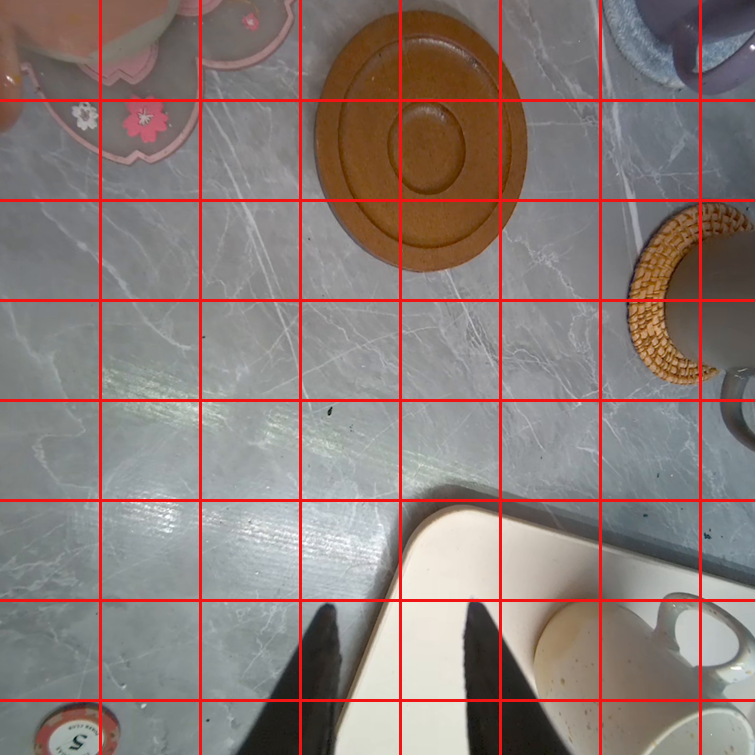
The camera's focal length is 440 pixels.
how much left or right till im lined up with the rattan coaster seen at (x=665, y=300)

17.0 centimeters to the right to line up with the rattan coaster seen at (x=665, y=300).

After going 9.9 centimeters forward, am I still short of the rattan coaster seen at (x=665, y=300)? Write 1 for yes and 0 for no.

1

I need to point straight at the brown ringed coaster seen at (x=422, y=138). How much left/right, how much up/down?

1.3 centimeters to the right and 8.9 centimeters up.

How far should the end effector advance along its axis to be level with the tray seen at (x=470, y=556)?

I'd say 14.1 centimeters.

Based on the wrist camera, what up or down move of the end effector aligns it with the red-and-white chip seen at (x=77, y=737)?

The red-and-white chip seen at (x=77, y=737) is 18.3 centimeters down.

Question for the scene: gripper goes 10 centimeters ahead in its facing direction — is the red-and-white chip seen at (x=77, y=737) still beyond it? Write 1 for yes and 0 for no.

0

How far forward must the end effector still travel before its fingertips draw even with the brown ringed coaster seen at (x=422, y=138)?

Looks like 18.4 centimeters.

